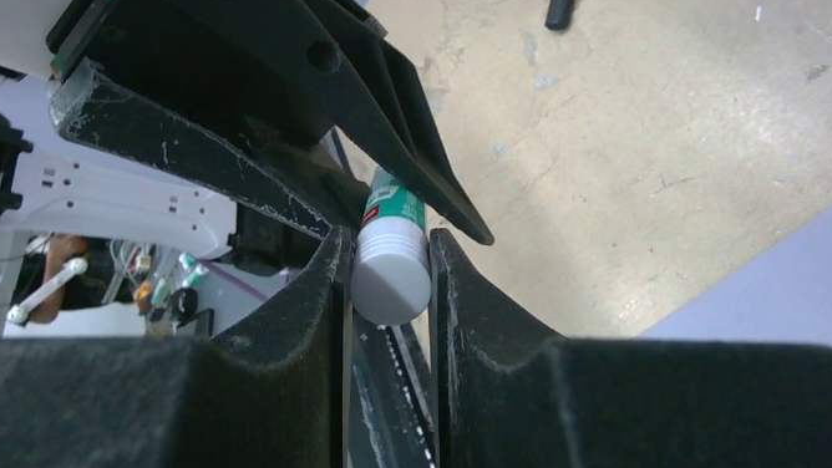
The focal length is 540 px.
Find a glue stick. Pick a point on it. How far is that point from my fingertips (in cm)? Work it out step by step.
Where the fingertips would meet: pixel (391, 276), depth ≈ 14.8 cm
Glue stick: pixel (390, 273), depth ≈ 12.5 cm
Ahead = object depth − fingertip depth = 12.5 − 14.8 = -2.3 cm
Right of the fingertips ≈ 0.0 cm
Down from the fingertips ≈ -0.5 cm
Straight-line distance = √(ahead² + right² + down²) = √((-2.3)² + 0.0² + (-0.5)²) = 2.4 cm
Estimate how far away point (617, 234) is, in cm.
37.7
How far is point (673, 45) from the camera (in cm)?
36.8
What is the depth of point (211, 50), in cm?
15.2
